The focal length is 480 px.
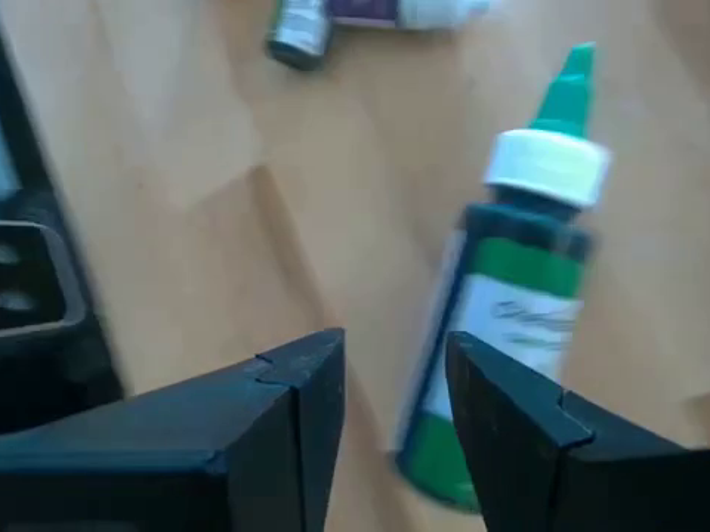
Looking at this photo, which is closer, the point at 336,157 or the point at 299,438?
the point at 299,438

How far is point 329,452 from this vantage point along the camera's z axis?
80 mm

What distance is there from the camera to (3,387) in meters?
0.19

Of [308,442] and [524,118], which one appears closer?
[308,442]

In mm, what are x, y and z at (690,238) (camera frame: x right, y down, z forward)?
(92, -7, 130)

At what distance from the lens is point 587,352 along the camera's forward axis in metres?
0.14

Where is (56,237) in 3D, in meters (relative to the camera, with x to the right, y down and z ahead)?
(-0.120, -0.012, 0.192)

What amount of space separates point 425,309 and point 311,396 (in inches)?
3.41

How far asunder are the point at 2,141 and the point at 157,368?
125 mm

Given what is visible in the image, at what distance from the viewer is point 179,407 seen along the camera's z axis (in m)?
0.06

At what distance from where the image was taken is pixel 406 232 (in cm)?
15.6

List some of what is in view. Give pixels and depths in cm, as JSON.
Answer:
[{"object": "white collar", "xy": [549, 166], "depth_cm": 11.2}]

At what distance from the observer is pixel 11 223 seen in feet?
0.58

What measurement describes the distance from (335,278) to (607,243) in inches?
3.32

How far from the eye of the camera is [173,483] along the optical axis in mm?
35

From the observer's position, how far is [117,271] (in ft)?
0.64

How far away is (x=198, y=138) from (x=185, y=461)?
0.17m

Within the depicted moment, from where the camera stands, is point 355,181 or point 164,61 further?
point 164,61
